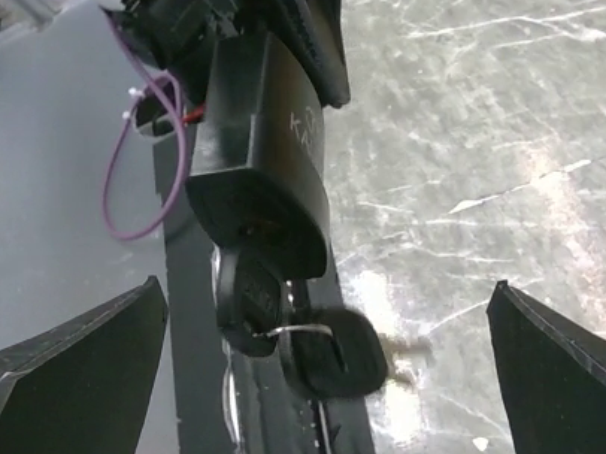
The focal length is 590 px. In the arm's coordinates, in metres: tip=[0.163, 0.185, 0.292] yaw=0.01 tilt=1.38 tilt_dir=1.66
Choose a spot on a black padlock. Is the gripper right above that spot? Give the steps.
Black padlock: pixel (255, 187)
Going straight down, the gripper lands at: (330, 306)
Error right in the picture ≈ -0.004 m
Error up in the picture ≈ 0.016 m
Picture right, in the arm's axes = (cos(yaw), sin(yaw)) = (cos(0.01), sin(0.01)) = (1.000, 0.010)
Picture up, in the arm's axes = (-sin(yaw), cos(yaw)) = (-0.010, 1.000)
Move = error right × picture right + error up × picture up = -0.004 × (1.000, 0.010) + 0.016 × (-0.010, 1.000) = (-0.004, 0.016) m
Target = tip + move = (0.163, 0.185) + (-0.004, 0.016) = (0.159, 0.201) m
Distance to move = √((-0.004)² + 0.016²) = 0.016 m
Lined up (within 0.02 m)? 0.016 < 0.02, so yes
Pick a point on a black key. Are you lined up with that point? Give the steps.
Black key: pixel (247, 287)
Going straight down, the gripper lands at: (330, 306)
Error right in the picture ≈ -0.010 m
Error up in the picture ≈ -0.003 m
Picture right, in the arm's axes = (cos(yaw), sin(yaw)) = (cos(0.01), sin(0.01)) = (1.000, 0.010)
Picture up, in the arm's axes = (-sin(yaw), cos(yaw)) = (-0.010, 1.000)
Move = error right × picture right + error up × picture up = -0.010 × (1.000, 0.010) + (-0.003) × (-0.010, 1.000) = (-0.010, -0.003) m
Target = tip + move = (0.163, 0.185) + (-0.010, -0.003) = (0.153, 0.182) m
Distance to move = √((-0.010)² + (-0.003)²) = 0.010 m
Lined up (within 0.02 m)? 0.010 < 0.02, so yes
